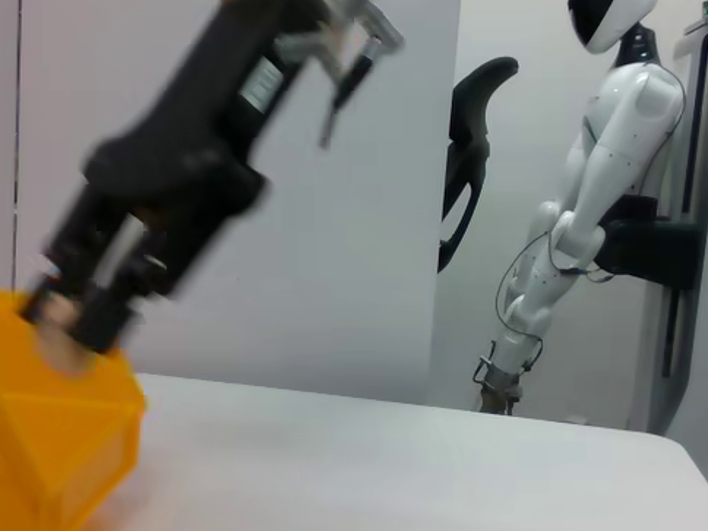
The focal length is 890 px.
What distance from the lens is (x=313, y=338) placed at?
837 mm

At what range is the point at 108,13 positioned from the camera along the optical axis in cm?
80.0

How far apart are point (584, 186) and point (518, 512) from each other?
1358mm

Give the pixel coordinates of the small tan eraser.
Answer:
[60, 338]

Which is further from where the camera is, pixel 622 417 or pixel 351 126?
pixel 622 417

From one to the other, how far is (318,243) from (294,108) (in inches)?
4.93

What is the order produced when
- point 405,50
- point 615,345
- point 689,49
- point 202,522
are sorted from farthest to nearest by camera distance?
point 615,345, point 689,49, point 405,50, point 202,522

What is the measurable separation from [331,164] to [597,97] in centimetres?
127.2

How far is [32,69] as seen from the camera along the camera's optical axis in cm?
80.8

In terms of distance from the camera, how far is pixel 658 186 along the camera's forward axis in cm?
194.5

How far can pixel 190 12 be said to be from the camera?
799 millimetres

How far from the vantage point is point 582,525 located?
21.86 inches

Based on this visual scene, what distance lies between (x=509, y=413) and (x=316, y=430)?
56.68 inches

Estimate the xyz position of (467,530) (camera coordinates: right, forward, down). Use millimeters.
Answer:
(67, 534, 157)

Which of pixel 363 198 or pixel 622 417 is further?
pixel 622 417

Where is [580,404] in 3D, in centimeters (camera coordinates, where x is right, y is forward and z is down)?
(62.1, 249.5, 38.3)

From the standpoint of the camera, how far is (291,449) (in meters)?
0.642

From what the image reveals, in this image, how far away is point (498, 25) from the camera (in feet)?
8.013
